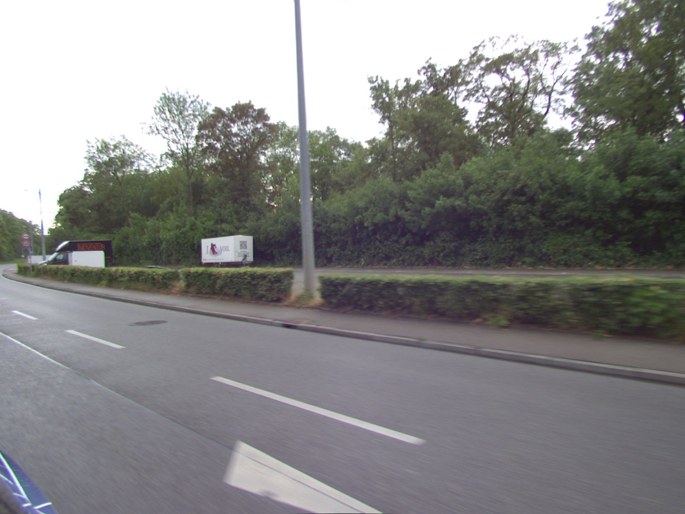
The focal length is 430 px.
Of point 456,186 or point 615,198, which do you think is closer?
point 615,198

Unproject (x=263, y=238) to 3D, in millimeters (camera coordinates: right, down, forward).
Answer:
(-7397, -1653, 39978)

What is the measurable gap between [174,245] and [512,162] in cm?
3505

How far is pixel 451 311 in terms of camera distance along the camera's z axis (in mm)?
8544

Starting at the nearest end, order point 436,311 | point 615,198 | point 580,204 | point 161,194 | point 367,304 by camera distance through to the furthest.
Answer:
point 436,311 < point 367,304 < point 615,198 < point 580,204 < point 161,194

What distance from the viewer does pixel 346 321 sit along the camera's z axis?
9.13 meters

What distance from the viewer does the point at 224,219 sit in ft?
150

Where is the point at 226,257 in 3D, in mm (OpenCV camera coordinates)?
(-10940, 44, 40383)

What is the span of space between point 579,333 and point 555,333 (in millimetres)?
352

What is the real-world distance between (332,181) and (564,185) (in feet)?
87.2

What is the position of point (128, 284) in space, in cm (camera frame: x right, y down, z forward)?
(-972, 120, 1952)

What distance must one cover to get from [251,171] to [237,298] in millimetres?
34447

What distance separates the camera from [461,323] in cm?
817

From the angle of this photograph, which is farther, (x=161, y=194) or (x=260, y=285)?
(x=161, y=194)

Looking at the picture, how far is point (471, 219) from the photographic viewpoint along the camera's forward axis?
26469mm

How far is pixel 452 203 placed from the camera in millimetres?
24974

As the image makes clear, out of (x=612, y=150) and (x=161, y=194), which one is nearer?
(x=612, y=150)

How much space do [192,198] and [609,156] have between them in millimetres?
45589

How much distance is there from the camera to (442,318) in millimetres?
8489

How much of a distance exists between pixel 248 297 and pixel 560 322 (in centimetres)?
874

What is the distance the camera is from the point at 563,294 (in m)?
7.11

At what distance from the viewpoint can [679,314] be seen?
6.02 meters

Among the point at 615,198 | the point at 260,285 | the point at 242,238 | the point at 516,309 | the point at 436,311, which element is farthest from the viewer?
the point at 242,238
